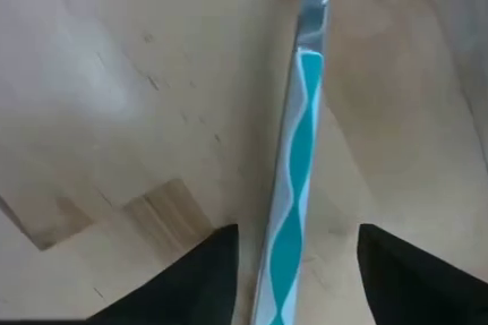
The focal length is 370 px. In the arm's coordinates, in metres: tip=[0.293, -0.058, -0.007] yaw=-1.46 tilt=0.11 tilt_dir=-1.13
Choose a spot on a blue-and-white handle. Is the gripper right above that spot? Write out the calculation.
Blue-and-white handle: at (294, 151)
Spot straight below the gripper: (307, 243)
Error right in the image ≈ -0.007 m
Error up in the image ≈ 0.031 m
Image right, in the arm's axes = (cos(yaw), sin(yaw)) = (cos(-1.46), sin(-1.46)) = (0.111, -0.994)
Image up, in the arm's axes = (-sin(yaw), cos(yaw)) = (0.994, 0.111)
Move = error right × image right + error up × image up = -0.007 × (0.111, -0.994) + 0.031 × (0.994, 0.111) = (0.030, 0.010) m
New position = tip + move = (0.293, -0.058) + (0.030, 0.010) = (0.323, -0.048) m
Length of the move = √(0.030² + 0.010²) = 0.032 m
Lined up (within 0.02 m)? 0.032 ≥ 0.02, so no
